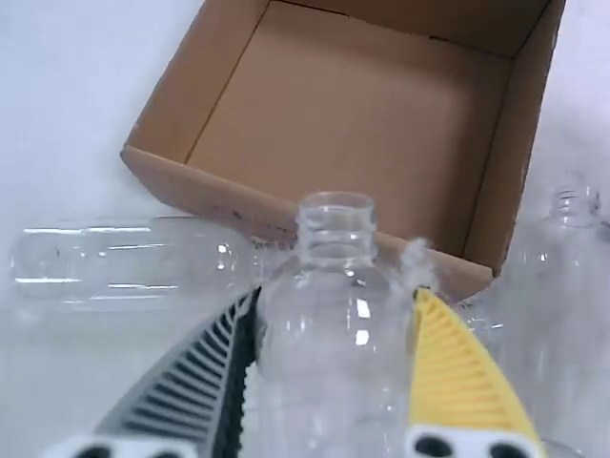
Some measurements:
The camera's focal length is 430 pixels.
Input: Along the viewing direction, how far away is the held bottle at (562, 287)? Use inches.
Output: Approximately 7.6 inches.
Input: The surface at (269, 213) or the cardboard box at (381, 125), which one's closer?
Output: The surface at (269, 213).
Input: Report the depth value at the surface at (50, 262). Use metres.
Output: Approximately 0.216 metres.
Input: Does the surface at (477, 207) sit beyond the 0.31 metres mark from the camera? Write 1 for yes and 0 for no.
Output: 0
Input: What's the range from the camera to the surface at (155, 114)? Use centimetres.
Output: Approximately 19.7 centimetres.
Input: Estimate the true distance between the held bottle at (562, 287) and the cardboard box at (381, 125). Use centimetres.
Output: Approximately 11.6 centimetres.
